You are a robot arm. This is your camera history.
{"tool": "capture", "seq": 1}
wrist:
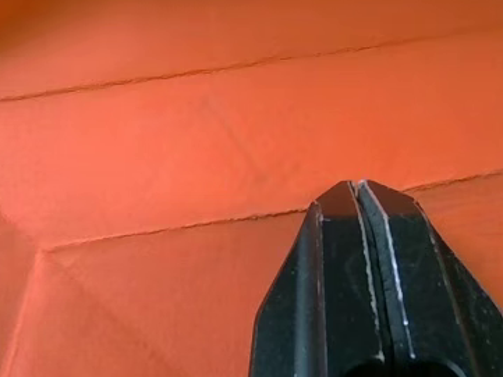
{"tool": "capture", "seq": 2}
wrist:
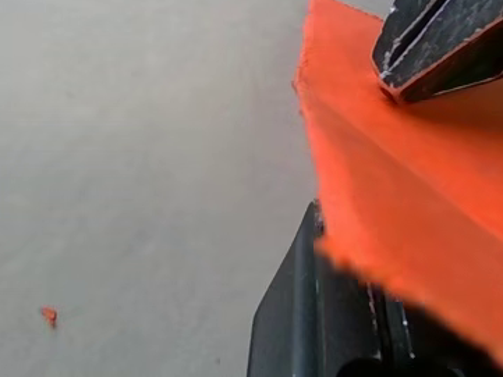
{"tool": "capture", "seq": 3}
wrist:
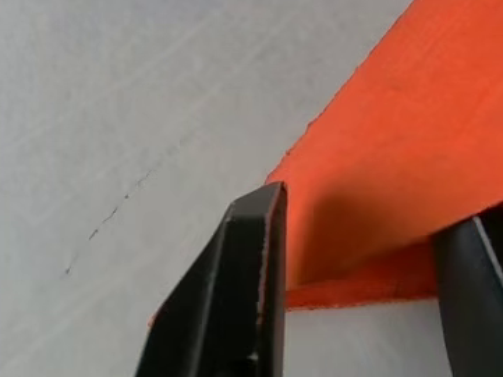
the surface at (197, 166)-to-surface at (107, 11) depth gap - 2.8 centimeters
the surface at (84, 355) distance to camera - 11.5 centimeters
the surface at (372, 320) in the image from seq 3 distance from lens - 10.2 centimeters
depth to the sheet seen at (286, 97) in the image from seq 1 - 11.9 centimeters
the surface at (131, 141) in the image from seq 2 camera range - 11.6 centimeters
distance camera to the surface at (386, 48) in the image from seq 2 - 8.7 centimeters
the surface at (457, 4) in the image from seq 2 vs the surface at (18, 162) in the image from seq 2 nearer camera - the surface at (457, 4) in the image from seq 2
